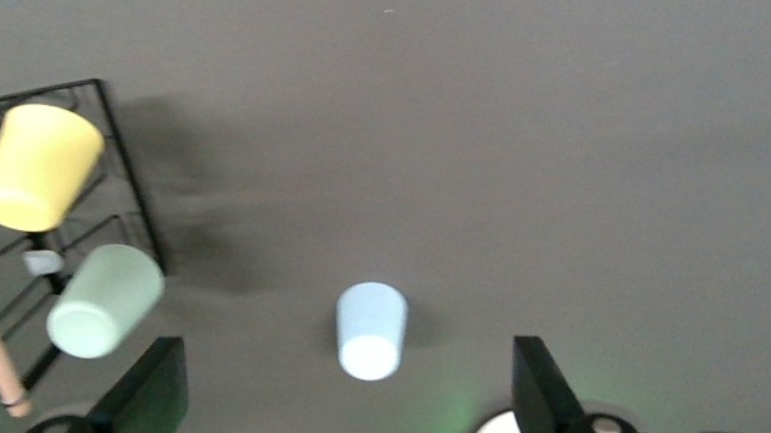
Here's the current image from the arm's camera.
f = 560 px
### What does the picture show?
A gripper's dark fingers point at a grey surface with a pale blue cup on it, beside a black wire rack holding a yellow cup and a pale green cup.

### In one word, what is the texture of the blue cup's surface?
Smooth

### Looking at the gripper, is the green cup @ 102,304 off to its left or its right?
Left.

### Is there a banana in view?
No, there is no banana in view.

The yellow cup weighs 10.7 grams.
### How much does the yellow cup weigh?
The yellow cup weighs 10.7 grams.

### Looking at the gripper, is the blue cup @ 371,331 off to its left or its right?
Right.

